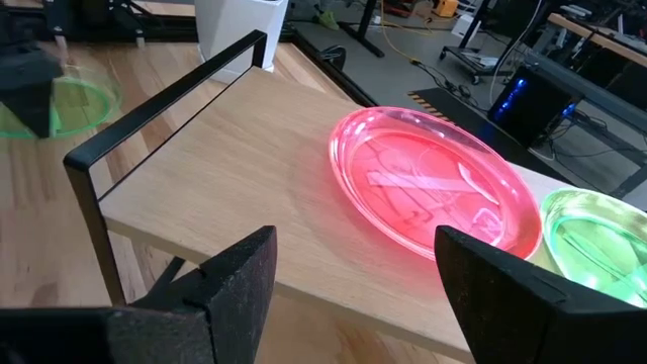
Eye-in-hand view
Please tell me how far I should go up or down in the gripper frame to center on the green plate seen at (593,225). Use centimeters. The TCP, moving up or down in the gripper's own frame to center on the green plate seen at (593,225), needs to go 6.3 cm down.
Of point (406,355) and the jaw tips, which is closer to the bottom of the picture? Point (406,355) is closer to the bottom edge than the jaw tips.
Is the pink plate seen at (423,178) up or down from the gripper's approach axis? In the gripper's frame, pointing straight at the pink plate seen at (423,178) requires the gripper to move down.
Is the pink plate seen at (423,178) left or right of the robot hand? Right!
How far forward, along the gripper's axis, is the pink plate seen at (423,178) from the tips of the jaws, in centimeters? The pink plate seen at (423,178) is 13.1 cm ahead.
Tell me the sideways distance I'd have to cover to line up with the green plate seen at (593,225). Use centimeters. It comes to 19.0 cm right.
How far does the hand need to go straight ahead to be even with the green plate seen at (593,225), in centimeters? Around 12.7 cm forward.
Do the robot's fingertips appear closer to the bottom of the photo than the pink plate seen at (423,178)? Yes.
